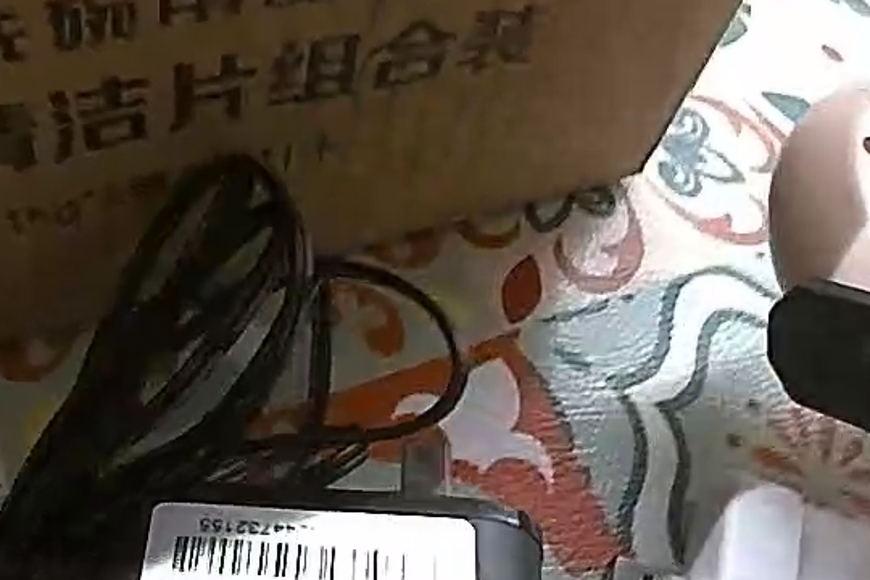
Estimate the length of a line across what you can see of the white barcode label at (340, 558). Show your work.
True size ≈ 3.6 cm
Edges: (147, 547), (476, 566)
Size in pixels = √((476 − 147)² + (566 − 547)²) = 330 px
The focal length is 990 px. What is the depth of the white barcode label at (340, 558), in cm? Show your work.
Depth = focal length × true size / size in pixels = 990 × 3.6 / 330 = 10.8 cm
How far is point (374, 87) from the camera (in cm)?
13.9
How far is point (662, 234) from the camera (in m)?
0.194
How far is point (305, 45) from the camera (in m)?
0.125
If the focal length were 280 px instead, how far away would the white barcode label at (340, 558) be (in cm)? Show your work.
Depth = focal length × true size / size in pixels = 280 × 3.6 / 330 = 3.1 cm
